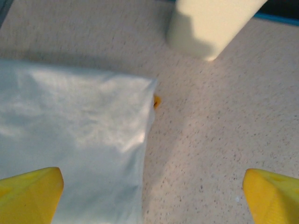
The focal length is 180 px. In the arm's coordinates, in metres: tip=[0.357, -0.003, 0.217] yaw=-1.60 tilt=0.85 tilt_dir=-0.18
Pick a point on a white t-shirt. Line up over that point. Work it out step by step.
White t-shirt: at (70, 140)
Spot straight below the gripper: (133, 180)
Gap right in the image ≈ -0.075 m
Gap up in the image ≈ 0.042 m
Image right, in the arm's axes = (cos(yaw), sin(yaw)) = (cos(-1.60), sin(-1.60)) = (-0.029, -1.000)
Image up, in the arm's axes = (-sin(yaw), cos(yaw)) = (1.000, -0.029)
Move = gap right · image right + gap up · image up = -0.075 · (-0.029, -1.000) + 0.042 · (1.000, -0.029) = (0.044, 0.074) m
New position = tip + move = (0.357, -0.003) + (0.044, 0.074) = (0.401, 0.071) m
Distance to move = √(0.044² + 0.074²) = 0.086 m
Lined up before the move (within 0.02 m)? 0.086 ≥ 0.02, so no
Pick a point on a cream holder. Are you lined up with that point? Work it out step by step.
Cream holder: at (205, 28)
Spot straight below the gripper: (133, 180)
Gap right in the image ≈ 0.113 m
Gap up in the image ≈ 0.243 m
Image right, in the arm's axes = (cos(yaw), sin(yaw)) = (cos(-1.60), sin(-1.60)) = (-0.029, -1.000)
Image up, in the arm's axes = (-sin(yaw), cos(yaw)) = (1.000, -0.029)
Move = gap right · image right + gap up · image up = 0.113 · (-0.029, -1.000) + 0.243 · (1.000, -0.029) = (0.240, -0.120) m
New position = tip + move = (0.357, -0.003) + (0.240, -0.120) = (0.597, -0.123) m
Distance to move = √(0.240² + (-0.120)²) = 0.268 m
Lined up (within 0.02 m)? 0.268 ≥ 0.02, so no
